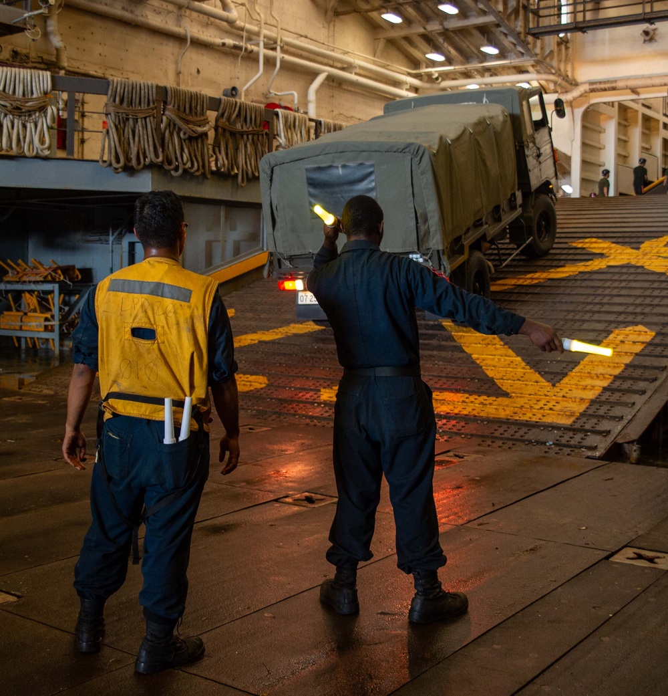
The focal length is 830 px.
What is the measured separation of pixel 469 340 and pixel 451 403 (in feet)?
6.25

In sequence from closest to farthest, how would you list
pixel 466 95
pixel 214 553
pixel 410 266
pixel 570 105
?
pixel 410 266 → pixel 214 553 → pixel 466 95 → pixel 570 105

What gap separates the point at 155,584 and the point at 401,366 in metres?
1.38

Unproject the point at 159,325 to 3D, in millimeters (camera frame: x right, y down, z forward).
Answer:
(-667, -85, 3168)

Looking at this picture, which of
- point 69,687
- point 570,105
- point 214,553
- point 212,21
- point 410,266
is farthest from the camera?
point 570,105

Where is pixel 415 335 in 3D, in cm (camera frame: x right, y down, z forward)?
(37, -6, 376)

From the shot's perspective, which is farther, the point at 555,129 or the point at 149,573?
the point at 555,129

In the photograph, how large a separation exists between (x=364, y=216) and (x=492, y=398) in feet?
15.5

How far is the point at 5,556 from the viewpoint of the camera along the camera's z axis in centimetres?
451

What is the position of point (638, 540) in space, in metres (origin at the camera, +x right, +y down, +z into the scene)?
(1.73, 1.09, 4.70)

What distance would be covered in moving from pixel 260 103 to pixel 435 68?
23.4ft

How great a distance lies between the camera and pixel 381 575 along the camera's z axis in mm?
4203

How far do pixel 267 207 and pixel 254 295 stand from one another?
4.09 meters

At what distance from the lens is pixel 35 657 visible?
10.7ft

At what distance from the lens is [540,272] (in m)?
12.3

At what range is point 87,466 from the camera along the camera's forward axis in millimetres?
6699

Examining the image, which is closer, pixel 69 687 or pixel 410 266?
pixel 69 687

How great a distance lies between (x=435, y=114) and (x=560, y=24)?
13.5m

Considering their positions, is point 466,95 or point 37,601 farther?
point 466,95

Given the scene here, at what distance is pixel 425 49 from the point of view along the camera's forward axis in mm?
25594

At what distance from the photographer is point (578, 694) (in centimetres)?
292

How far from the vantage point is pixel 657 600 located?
3768 millimetres

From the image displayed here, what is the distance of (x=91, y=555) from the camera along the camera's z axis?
323 cm
